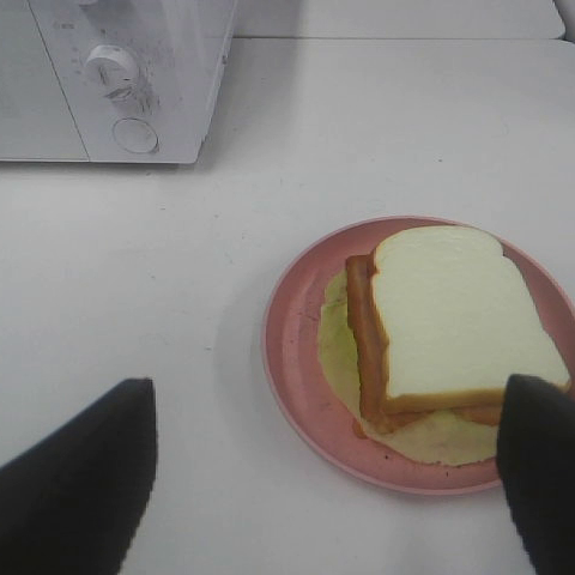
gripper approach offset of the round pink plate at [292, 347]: 25 centimeters.
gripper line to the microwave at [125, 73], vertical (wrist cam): Up by 5 centimeters.
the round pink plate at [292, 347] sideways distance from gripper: Left by 2 centimeters.
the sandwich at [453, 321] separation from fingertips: 26 centimeters.
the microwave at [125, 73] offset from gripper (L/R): Left by 14 centimeters.
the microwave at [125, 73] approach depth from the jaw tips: 36 centimeters.
